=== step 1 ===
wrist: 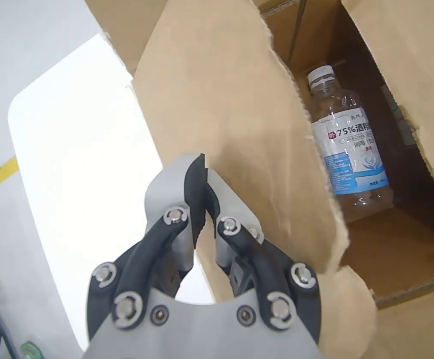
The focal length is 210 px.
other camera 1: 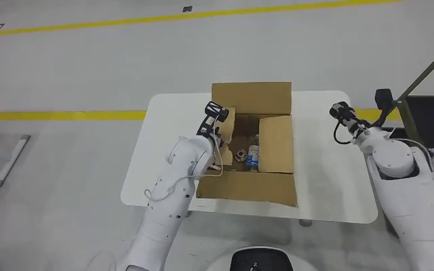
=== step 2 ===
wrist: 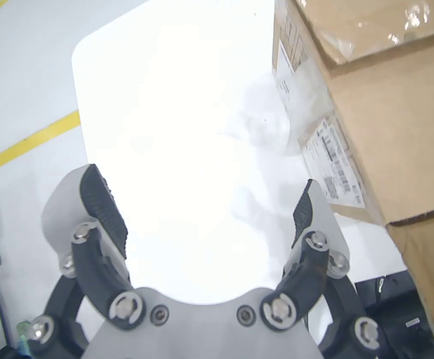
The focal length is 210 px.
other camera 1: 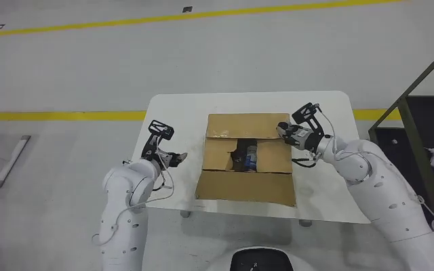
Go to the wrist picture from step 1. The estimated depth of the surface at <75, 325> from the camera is 38.6 cm.
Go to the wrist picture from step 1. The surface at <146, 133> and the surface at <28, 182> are 29.6 cm apart.
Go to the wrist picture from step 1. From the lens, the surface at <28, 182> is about 39.6 cm away.
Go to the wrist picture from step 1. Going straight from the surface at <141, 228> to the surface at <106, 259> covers 9.7 cm.
